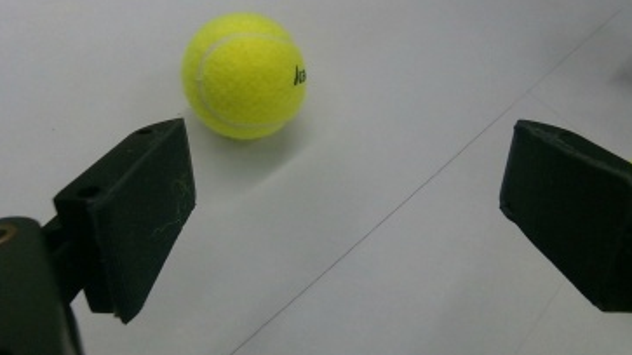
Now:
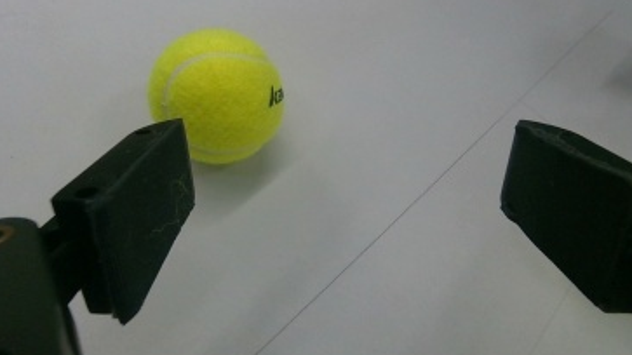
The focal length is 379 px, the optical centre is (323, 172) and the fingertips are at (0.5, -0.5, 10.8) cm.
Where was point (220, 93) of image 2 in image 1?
[250, 70]
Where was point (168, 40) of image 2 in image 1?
[202, 22]
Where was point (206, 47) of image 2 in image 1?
[238, 28]
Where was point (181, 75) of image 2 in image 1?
[215, 52]
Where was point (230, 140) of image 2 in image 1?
[258, 114]
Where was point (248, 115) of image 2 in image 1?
[275, 91]
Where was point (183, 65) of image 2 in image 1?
[217, 43]
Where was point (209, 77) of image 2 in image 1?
[241, 54]
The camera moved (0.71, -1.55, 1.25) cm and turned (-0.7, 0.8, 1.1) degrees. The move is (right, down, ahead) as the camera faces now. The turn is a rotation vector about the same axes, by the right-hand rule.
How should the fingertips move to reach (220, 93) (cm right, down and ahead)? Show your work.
Same point in image 1: (250, 70)
Lens distortion: small
Without the rotation = (250, 70) rotated by (0.7, -0.8, -1.1) degrees = (242, 66)
Disparity in y = 66 - 93 = -27 px
Pixels from centre = 66 - 172 = -106 px
Depth = (focal length * move down - pixels from centre * move ahead) / disparity = (379 * (-1.55) - (-106) * 1.25) / (-27) = (-587.45 - (-132.5)) / (-27) = -454.95 / (-27) = 16.8 cm
Right of the camera = (x - centre x) * depth / focal length = (220 - 323) * 16.8 / 379 = -4.6 cm
Down from the camera = (y - centre y) * depth / focal length = (93 - 172) * 16.8 / 379 = -3.5 cm
From the fingertips = (right, down, depth) - fingertips = (-4.6, -3.5, 16.8) - (0.5, -0.5, 10.8) = (-5.1, -3.0, 6.0) cm
Between the fingers? no
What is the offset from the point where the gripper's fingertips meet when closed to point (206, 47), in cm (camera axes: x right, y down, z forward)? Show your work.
Same point in image 1: (238, 28)
Lens distortion: small
Without the rotation = (238, 28) rotated by (0.7, -0.8, -1.1) degrees = (229, 24)
Disparity in x = 229 - 206 = 23 px
Pixels from centre = 229 - 323 = -94 px
Depth = (focal length * move right - pixels from centre * move ahead) / disparity = (379 * 0.71 - (-94) * 1.25) / 23 = (269.09 - (-117.5)) / 23 = 386.59 / 23 = 16.8 cm
Right of the camera = (x - centre x) * depth / focal length = (206 - 323) * 16.8 / 379 = -5.2 cm
Down from the camera = (y - centre y) * depth / focal length = (47 - 172) * 16.8 / 379 = -5.5 cm
From the fingertips = (right, down, depth) - fingertips = (-5.2, -5.5, 16.8) - (0.5, -0.5, 10.8) = (-5.7, -5.0, 6.0) cm
Between the fingers? no
